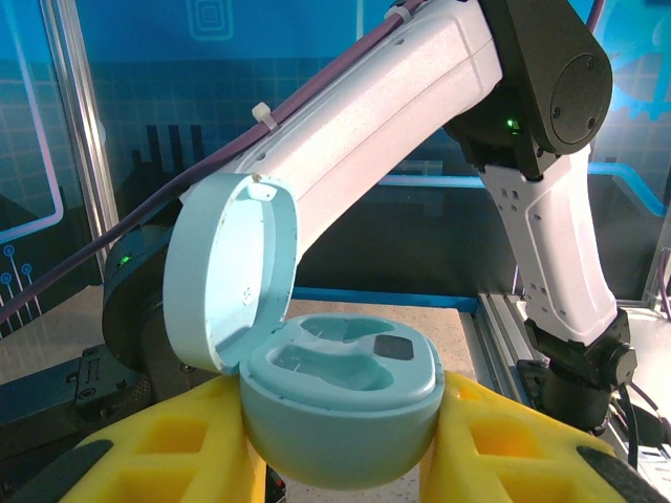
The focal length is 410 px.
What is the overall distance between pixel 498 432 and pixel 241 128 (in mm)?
722

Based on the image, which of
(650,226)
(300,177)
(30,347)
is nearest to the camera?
(300,177)

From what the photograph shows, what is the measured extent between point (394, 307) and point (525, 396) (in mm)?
264

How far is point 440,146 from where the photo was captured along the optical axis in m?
0.679

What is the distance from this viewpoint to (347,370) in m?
0.079

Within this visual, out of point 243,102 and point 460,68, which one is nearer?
point 460,68

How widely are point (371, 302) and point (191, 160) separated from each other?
42.4 cm

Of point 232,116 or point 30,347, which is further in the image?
point 232,116

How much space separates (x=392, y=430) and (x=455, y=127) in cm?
27.4

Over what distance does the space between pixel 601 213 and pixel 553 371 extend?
14.99 inches

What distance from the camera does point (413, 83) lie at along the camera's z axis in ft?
0.699

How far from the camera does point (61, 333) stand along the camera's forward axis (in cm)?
63.2

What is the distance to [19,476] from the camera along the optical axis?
18.0cm

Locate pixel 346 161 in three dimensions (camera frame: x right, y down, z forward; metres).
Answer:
(0.006, -0.046, 0.210)

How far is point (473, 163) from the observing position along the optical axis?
314mm

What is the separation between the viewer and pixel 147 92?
0.719 metres

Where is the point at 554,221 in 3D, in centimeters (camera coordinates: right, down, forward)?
(16.2, -2.2, 30.1)

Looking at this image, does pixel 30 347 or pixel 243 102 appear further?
pixel 243 102

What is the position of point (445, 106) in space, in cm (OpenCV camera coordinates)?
(6.1, -8.0, 22.6)

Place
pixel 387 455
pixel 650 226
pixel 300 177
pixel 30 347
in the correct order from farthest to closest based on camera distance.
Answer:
pixel 650 226
pixel 30 347
pixel 300 177
pixel 387 455

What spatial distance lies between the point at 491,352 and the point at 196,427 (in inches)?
23.78

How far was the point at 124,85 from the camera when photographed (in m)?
0.719

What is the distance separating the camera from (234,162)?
20.3 centimetres
